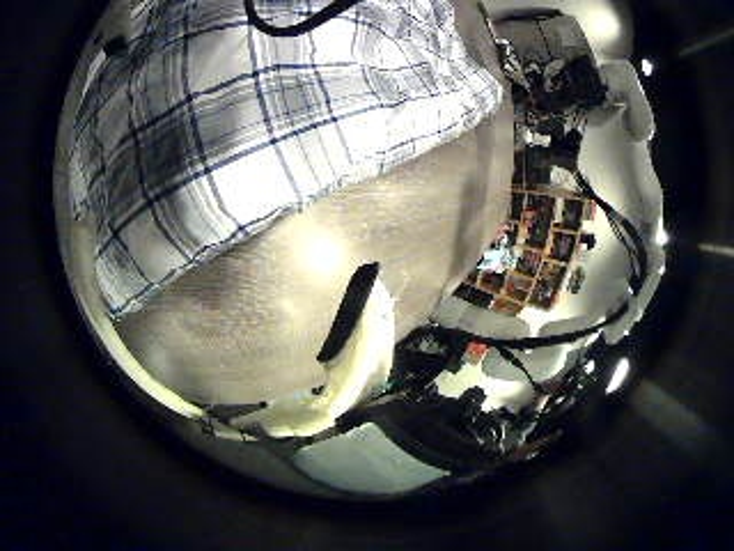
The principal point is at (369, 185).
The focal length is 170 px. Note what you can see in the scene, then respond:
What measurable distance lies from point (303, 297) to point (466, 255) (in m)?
0.38

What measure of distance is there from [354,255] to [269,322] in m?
0.10

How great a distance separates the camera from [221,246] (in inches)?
2.37

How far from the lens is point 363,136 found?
0.314 ft

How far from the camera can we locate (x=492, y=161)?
403 millimetres

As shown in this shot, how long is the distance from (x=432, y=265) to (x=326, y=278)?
7.25 inches

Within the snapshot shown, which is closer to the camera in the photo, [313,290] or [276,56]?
[276,56]

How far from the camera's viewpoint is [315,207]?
0.13 meters

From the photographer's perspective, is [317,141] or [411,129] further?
[411,129]

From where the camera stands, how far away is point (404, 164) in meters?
0.18

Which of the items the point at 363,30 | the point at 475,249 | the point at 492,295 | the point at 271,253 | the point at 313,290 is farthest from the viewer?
the point at 492,295

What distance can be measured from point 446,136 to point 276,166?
14.7 centimetres

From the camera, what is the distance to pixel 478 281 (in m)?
2.04

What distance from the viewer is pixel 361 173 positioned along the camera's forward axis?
111 mm

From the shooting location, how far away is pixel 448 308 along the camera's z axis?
1.258 ft

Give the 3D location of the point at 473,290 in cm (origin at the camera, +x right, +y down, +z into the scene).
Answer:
(151.1, 152.2, 203.9)

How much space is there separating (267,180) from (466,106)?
8.49 inches

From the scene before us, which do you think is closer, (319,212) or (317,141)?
(317,141)

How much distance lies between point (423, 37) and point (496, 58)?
63.1 cm

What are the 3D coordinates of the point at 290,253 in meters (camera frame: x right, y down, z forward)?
(-0.059, 0.050, 0.117)

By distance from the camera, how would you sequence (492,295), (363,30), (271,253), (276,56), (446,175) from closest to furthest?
(276,56) < (363,30) < (271,253) < (446,175) < (492,295)

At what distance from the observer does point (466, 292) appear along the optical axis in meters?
1.82

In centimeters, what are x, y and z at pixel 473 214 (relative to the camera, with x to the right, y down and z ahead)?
(22.8, 6.3, 34.4)
